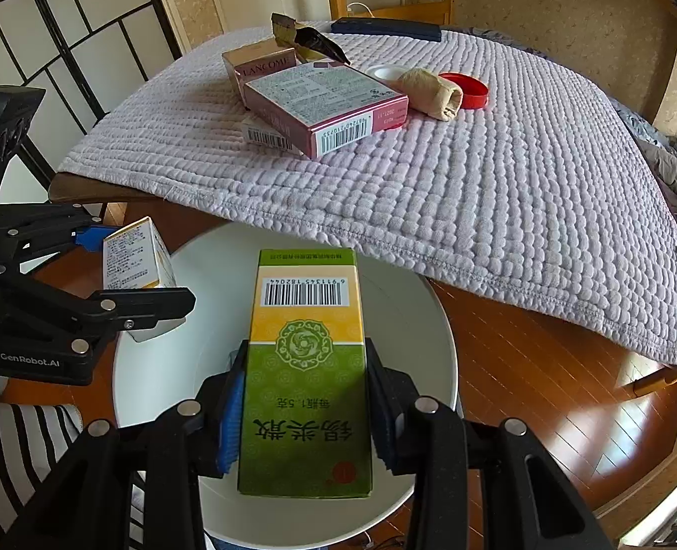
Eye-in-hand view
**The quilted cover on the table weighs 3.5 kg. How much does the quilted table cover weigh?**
3.5 kg

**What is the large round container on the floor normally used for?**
It is normally used for collecting rubbish or holding things.

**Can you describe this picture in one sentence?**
Black gripper jaws hold a green and yellow box above a round white bin, beside a table with a quilted cover and several small items on it, while another gripper on the left holds a small white box.

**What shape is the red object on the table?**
Round, like a shallow ring or lid.

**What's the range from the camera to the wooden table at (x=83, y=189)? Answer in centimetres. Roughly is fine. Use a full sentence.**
From the viewpoint of this photo, the wooden table at (x=83, y=189) is 22 cm away.

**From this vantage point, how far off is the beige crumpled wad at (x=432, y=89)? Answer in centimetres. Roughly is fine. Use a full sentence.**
The beige crumpled wad at (x=432, y=89) appears at a camera distance of 19 cm.

